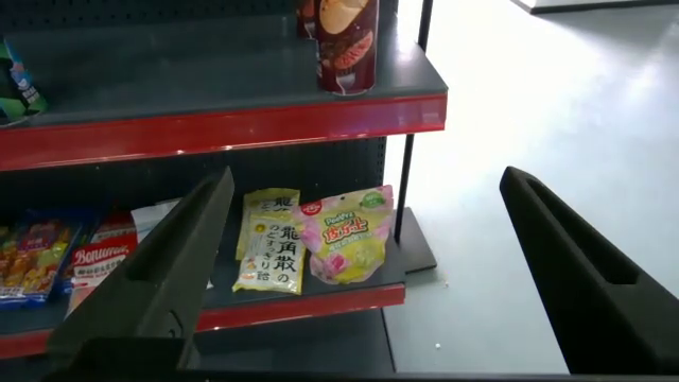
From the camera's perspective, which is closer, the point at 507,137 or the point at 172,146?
the point at 172,146

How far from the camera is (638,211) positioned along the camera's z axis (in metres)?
1.469

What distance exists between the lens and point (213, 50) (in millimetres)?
475

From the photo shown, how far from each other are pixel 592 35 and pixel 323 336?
2790 millimetres

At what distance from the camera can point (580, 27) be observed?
2.531 m

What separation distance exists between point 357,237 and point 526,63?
2.137 metres

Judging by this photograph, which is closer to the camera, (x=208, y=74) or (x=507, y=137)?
(x=208, y=74)

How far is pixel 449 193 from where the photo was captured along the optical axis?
4.943 feet

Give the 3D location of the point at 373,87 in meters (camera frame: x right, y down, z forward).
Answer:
(0.036, -0.114, 0.383)

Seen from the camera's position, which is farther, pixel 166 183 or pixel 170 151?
pixel 166 183

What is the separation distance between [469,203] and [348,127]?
48.11 inches

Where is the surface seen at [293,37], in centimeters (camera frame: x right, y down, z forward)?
(-6.8, -22.2, 50.0)

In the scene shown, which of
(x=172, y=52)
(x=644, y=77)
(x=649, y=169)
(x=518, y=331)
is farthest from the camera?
(x=644, y=77)

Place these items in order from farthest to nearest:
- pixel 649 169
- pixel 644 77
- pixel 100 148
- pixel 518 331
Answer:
pixel 644 77, pixel 649 169, pixel 518 331, pixel 100 148

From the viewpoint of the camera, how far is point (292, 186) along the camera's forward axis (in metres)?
0.869

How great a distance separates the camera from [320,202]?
1.875 ft

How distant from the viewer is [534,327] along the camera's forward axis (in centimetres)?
113.5

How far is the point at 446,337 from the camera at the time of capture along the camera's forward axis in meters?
1.106

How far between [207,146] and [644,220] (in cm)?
176.0

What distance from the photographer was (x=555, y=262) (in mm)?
96

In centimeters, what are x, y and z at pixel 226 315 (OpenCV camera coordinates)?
(-21.9, 23.8, 66.8)

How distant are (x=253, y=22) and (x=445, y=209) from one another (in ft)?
3.667

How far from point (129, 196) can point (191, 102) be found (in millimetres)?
581
